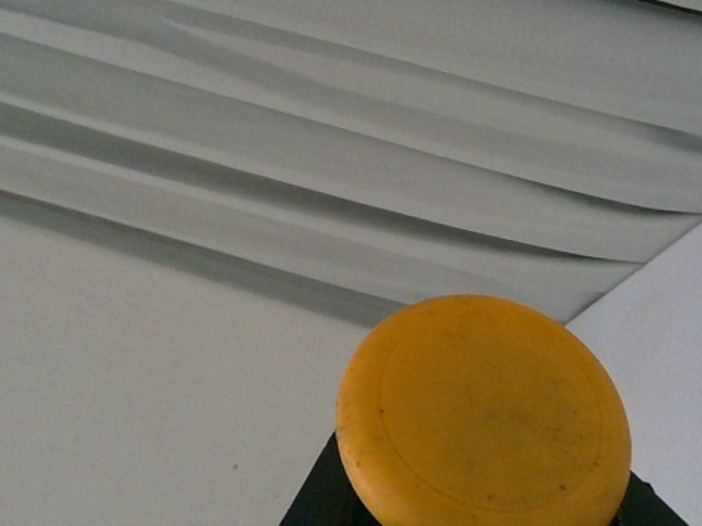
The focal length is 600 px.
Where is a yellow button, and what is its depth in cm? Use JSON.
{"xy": [482, 428], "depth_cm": 6.9}
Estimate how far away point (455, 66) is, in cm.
42.8
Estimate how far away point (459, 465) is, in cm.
6.6
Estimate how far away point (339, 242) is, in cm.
75.9
